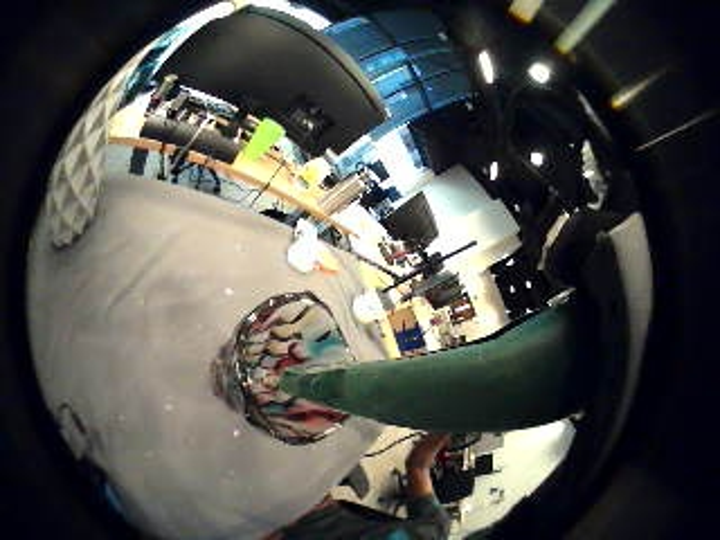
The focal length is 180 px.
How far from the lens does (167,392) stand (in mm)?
191

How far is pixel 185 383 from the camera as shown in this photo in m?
0.216

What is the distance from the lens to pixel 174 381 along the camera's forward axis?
20.7cm
